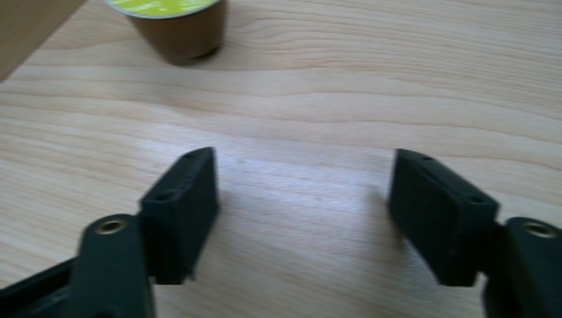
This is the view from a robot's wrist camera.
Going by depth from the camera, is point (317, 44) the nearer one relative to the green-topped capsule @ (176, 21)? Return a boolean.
false
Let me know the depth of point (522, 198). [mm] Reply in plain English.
Roughly 108 millimetres from the viewpoint.
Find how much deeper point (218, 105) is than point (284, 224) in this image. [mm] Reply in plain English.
That's about 26 millimetres.
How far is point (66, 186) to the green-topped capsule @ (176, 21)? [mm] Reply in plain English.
The distance is about 75 millimetres.
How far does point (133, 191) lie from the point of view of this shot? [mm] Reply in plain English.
Point (133, 191) sits about 109 millimetres away.
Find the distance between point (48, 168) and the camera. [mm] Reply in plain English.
Estimated at 113 millimetres.
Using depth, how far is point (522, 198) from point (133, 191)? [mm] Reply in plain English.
148 millimetres
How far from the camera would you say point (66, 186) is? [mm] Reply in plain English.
About 109 millimetres.
